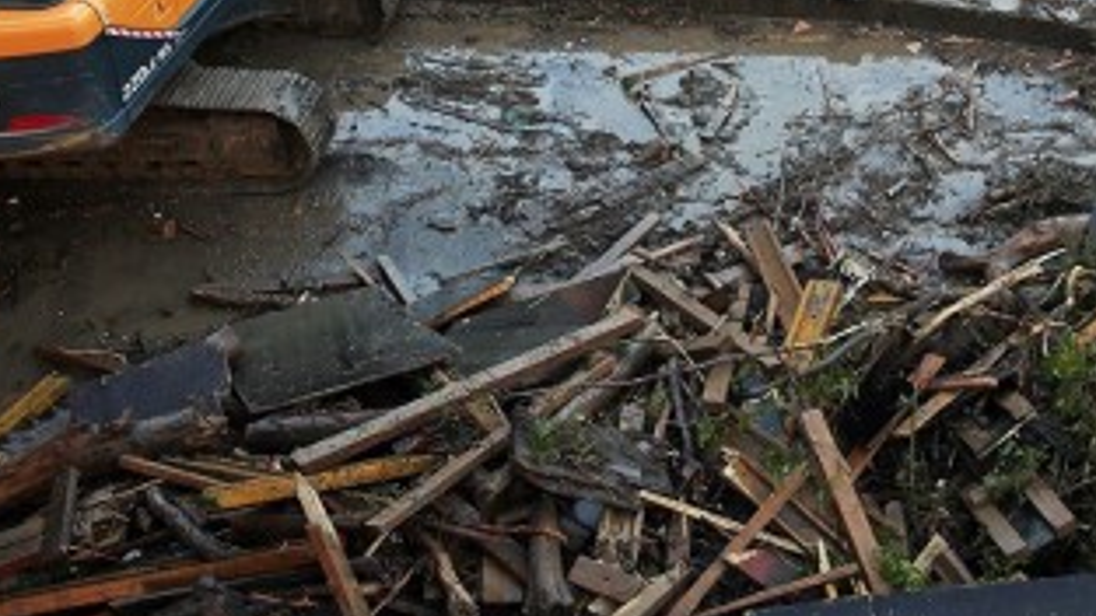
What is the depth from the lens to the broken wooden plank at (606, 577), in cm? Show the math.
Edges: (570, 567), (638, 591)
True span across the line of sight ≈ 30.5 cm
Span in the image = √((638 - 570)² + (591 - 567)²) = 72 px
Focal length ≈ 1440 px
Depth = focal length · true span / span in the image = 1440 · 30.5 / 72 = 610.0 cm
